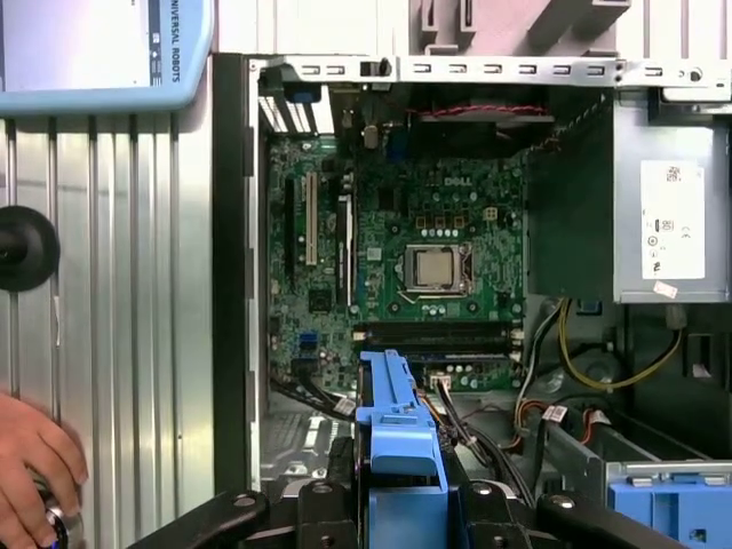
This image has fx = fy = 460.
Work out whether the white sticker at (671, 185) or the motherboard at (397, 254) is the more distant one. The motherboard
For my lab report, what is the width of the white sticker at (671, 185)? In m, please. Approximately 0.041m
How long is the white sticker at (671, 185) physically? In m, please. Approximately 0.077m
